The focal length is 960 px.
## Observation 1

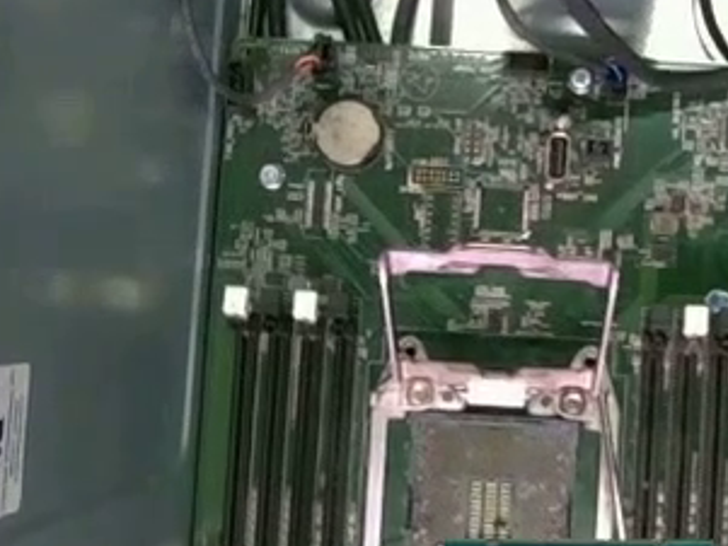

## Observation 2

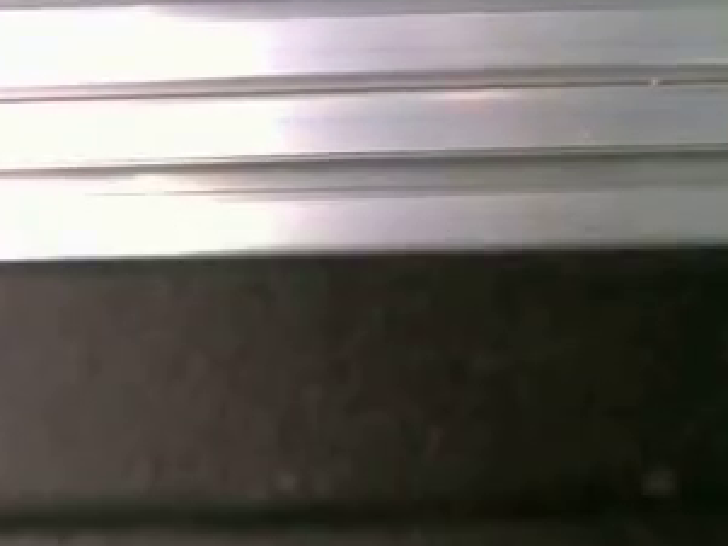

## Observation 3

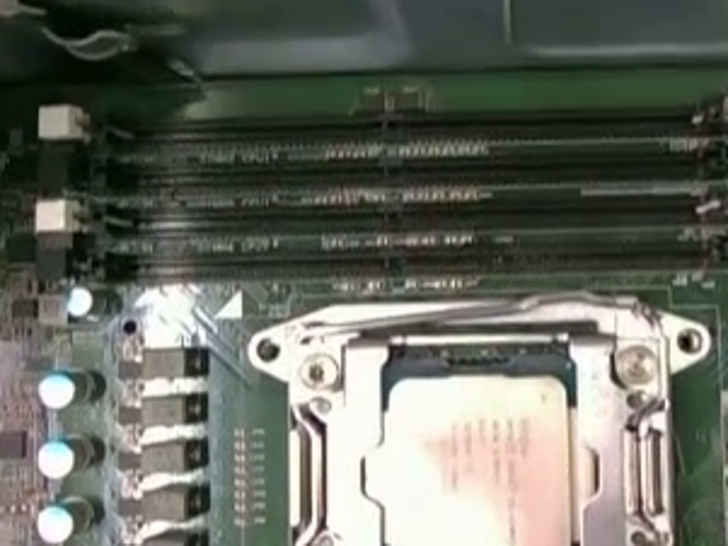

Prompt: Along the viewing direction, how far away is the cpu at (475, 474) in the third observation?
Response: Close to 20.3 centimetres.

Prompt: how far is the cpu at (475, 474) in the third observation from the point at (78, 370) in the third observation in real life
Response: 9.1 centimetres

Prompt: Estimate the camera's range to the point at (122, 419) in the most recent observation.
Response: Roughly 22.5 centimetres from the viewpoint.

